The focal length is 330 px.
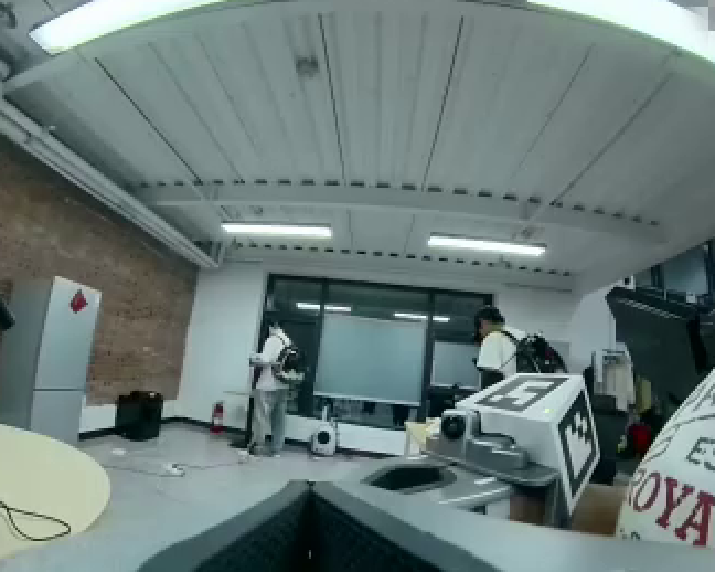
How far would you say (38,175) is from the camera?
2.02 metres

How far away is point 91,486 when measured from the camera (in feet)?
1.98

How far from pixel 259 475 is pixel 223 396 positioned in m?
1.94

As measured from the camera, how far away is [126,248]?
3246 millimetres

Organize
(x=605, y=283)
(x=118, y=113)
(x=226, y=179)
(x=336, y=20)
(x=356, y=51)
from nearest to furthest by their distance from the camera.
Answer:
(x=336, y=20)
(x=356, y=51)
(x=118, y=113)
(x=226, y=179)
(x=605, y=283)

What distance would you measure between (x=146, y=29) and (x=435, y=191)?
99.06 inches

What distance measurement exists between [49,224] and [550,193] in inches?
173.59

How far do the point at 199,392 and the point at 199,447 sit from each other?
4.177 feet

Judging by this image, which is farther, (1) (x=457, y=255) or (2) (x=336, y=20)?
(1) (x=457, y=255)

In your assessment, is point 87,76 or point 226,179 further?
point 226,179

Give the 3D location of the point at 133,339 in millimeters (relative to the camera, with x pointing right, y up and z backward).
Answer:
(-2683, -600, -3411)

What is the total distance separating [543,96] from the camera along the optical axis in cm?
185.0

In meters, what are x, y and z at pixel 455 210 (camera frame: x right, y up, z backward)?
(0.888, 0.680, -3.013)

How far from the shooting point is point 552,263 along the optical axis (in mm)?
4321

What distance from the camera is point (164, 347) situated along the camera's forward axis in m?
4.05

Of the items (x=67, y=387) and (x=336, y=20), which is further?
(x=67, y=387)

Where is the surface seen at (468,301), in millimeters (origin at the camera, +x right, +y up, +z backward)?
(1677, -213, -4998)

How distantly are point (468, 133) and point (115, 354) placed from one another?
4.02 meters

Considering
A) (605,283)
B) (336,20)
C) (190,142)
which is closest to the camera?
(336,20)

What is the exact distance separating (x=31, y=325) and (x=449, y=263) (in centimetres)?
488.4

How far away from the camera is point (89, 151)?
99.72 inches

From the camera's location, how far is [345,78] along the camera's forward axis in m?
1.93

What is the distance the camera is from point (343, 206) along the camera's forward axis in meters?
3.11
